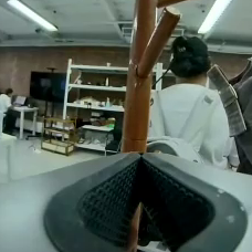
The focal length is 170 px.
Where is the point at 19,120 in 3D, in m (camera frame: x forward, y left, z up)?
(4.049, 2.739, -0.005)

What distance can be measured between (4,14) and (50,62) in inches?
60.85

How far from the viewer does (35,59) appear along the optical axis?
383.9cm

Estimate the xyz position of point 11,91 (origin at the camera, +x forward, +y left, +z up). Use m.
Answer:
(3.824, 2.940, 0.721)

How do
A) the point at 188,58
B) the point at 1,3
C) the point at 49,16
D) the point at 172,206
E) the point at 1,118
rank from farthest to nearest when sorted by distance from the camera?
the point at 49,16, the point at 1,3, the point at 1,118, the point at 188,58, the point at 172,206

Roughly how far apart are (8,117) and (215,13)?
15.964 ft

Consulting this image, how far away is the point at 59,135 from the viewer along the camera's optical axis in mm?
3647

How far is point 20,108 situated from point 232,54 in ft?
17.026

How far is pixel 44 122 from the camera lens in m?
3.770

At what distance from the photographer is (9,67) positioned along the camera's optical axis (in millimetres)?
3959

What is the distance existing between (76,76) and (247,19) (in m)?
3.732

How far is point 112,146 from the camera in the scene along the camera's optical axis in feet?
9.222

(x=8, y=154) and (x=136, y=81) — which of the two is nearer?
(x=136, y=81)

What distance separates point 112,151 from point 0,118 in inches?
65.09

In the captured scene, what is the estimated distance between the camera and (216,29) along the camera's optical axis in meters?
2.777

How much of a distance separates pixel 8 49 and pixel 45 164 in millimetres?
3575

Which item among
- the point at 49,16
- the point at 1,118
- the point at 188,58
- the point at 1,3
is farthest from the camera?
the point at 49,16

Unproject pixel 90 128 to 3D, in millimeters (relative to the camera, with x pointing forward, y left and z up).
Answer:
(3471, 730, -70)

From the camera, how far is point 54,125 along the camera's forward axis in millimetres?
3748

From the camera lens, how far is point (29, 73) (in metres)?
3.893

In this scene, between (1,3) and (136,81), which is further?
(1,3)

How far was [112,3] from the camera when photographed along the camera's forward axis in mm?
2222

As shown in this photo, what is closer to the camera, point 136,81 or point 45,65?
point 136,81
